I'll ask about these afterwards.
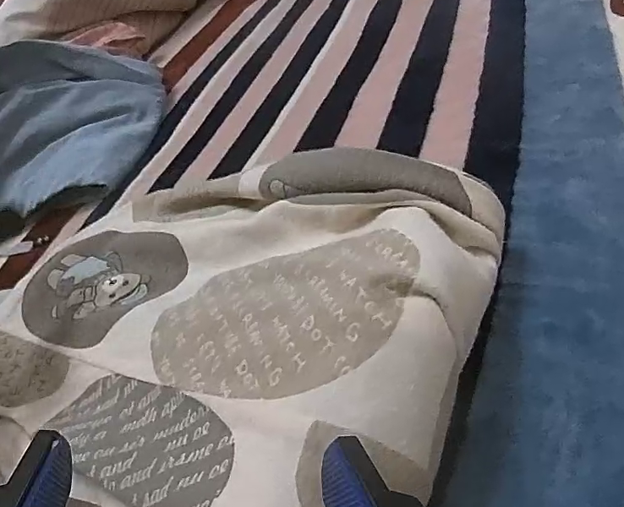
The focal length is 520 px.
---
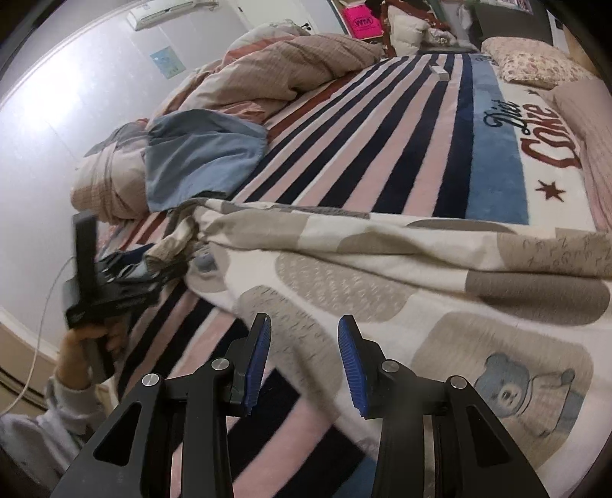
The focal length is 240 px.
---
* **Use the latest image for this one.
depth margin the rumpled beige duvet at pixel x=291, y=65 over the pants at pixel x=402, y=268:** 38.9 centimeters
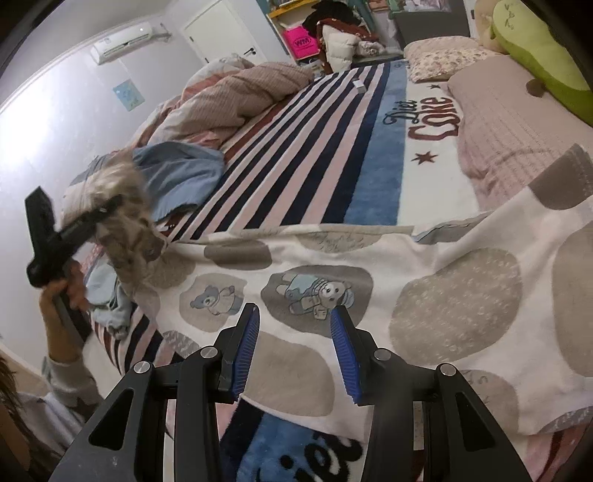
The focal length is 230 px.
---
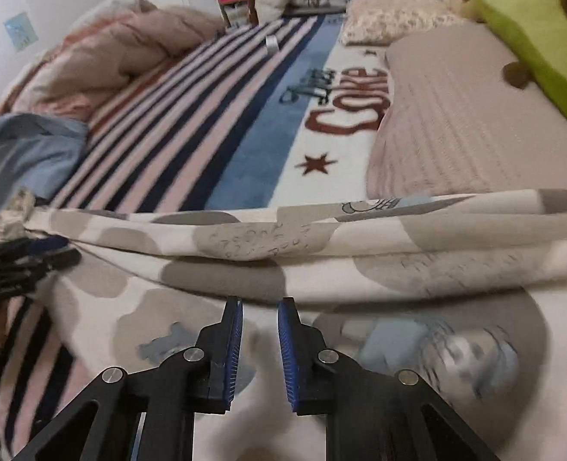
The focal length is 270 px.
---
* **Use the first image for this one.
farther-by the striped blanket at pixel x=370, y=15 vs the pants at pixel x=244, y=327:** 30.3 centimeters
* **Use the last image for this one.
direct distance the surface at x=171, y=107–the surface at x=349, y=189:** 40.3 centimeters
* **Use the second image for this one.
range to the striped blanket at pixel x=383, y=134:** 31.1 centimeters
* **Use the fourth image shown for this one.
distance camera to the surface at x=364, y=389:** 6.1 centimeters
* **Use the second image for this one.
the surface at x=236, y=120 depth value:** 41.6 centimeters
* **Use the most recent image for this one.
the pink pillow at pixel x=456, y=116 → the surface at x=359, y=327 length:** 18.9 centimeters
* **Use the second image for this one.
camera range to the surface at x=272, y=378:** 16.2 centimeters
